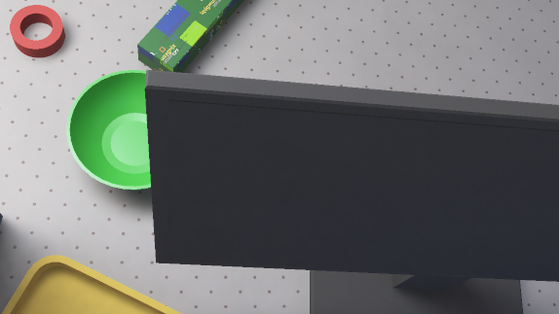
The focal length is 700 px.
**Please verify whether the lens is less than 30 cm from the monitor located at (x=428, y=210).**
No.

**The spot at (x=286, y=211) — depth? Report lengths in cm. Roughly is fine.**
42

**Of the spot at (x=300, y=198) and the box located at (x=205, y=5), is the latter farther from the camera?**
Yes.

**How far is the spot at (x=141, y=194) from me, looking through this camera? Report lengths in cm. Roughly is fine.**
70

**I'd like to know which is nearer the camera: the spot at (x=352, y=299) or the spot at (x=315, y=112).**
spot at (x=315, y=112)

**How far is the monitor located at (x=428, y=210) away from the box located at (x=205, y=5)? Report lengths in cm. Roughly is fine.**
43

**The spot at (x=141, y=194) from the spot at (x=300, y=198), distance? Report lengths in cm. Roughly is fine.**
35

